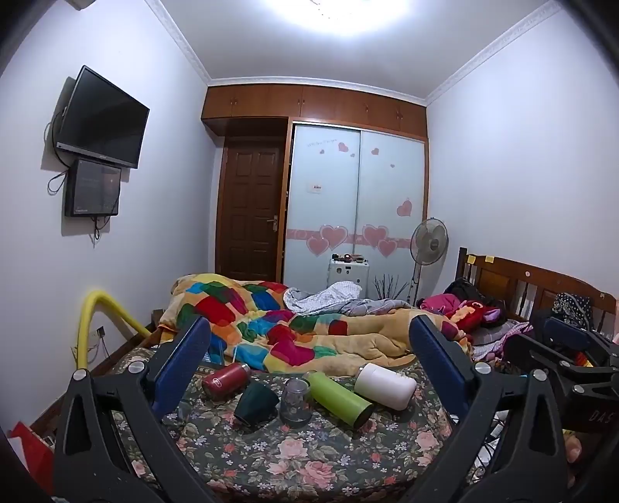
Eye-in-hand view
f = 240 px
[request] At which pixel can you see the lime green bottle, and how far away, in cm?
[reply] (341, 399), 42.5cm
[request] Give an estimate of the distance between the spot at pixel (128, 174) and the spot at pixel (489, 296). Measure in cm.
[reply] 251.0cm
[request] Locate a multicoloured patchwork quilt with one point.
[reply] (271, 321)
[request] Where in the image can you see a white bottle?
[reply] (385, 385)
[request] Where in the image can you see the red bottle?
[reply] (224, 381)
